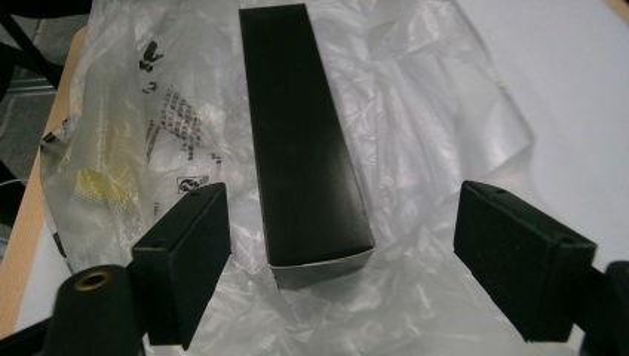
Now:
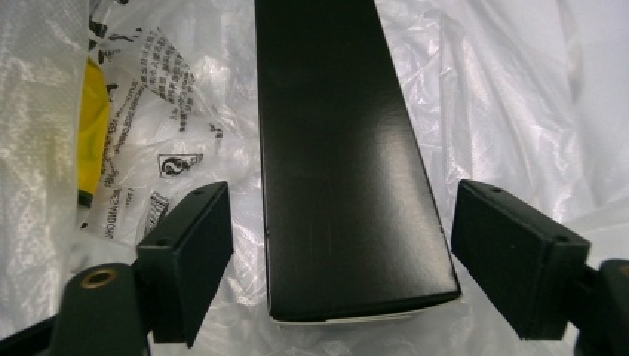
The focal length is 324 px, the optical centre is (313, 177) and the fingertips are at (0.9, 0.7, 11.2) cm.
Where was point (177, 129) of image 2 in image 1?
[186, 158]
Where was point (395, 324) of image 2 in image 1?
[346, 282]
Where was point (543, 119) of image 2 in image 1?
[444, 143]
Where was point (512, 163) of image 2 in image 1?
[427, 174]
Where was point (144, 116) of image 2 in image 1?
[161, 149]
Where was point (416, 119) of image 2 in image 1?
[361, 144]
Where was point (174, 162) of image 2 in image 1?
[188, 182]
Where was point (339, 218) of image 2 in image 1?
[307, 209]
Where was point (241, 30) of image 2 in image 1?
[230, 81]
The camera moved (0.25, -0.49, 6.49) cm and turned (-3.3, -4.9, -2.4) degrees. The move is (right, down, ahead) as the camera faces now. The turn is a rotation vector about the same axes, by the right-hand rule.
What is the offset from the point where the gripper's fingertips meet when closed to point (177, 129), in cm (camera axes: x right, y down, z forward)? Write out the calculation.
Match in image 1: (186, 158)
Lens distortion: small
Without the rotation = (186, 158) rotated by (3.3, 4.9, 2.4) degrees = (218, 135)
Shift in x = 218 - 177 = 41 px
Pixels from centre = 218 - 313 = -95 px
Depth = (focal length · move right - pixels from centre · move ahead) / shift = (324 · 0.25 - (-95) · 6.49) / 41 = (81 - (-616.55)) / 41 = 697.55 / 41 = 17.0 cm
Right of the camera = (x - centre x) · depth / focal length = (177 - 313) · 17.0 / 324 = -7.1 cm
Down from the camera = (y - centre y) · depth / focal length = (129 - 177) · 17.0 / 324 = -2.5 cm
Offset = (right, down, depth) - fingertips = (-7.1, -2.5, 17.0) - (0.9, 0.7, 11.2) = (-8.0, -3.2, 5.8) cm
Would the fingertips close on that exact spot? no
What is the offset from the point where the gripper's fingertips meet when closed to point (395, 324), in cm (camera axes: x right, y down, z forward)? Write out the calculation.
Match in image 1: (346, 282)
Lens distortion: small
Without the rotation = (346, 282) rotated by (3.3, 4.9, 2.4) degrees = (369, 265)
Shift in y = 265 - 324 = -59 px
Pixels from centre = 265 - 177 = 88 px
Depth = (focal length · move down - pixels from centre · move ahead) / shift = (324 · (-0.49) - 88 · 6.49) / (-59) = (-158.76 - 571.12) / (-59) = -729.88 / (-59) = 12.4 cm
Right of the camera = (x - centre x) · depth / focal length = (395 - 313) · 12.4 / 324 = 3.1 cm
Down from the camera = (y - centre y) · depth / focal length = (324 - 177) · 12.4 / 324 = 5.6 cm
Offset = (right, down, depth) - fingertips = (3.1, 5.6, 12.4) - (0.9, 0.7, 11.2) = (2.2, 4.9, 1.2) cm
Would the fingertips close on that exact spot? no
